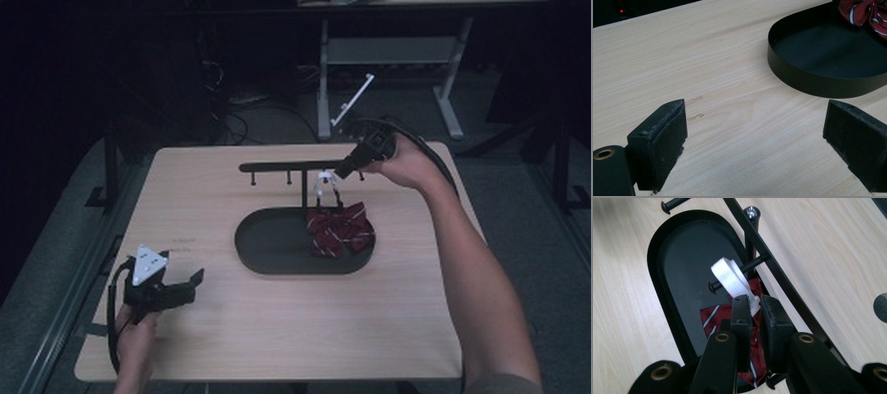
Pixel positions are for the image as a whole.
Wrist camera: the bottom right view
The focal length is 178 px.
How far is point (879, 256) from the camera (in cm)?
29.8
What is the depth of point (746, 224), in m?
0.110
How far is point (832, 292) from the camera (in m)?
0.290
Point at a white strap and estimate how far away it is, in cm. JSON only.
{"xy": [731, 278], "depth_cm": 10.6}
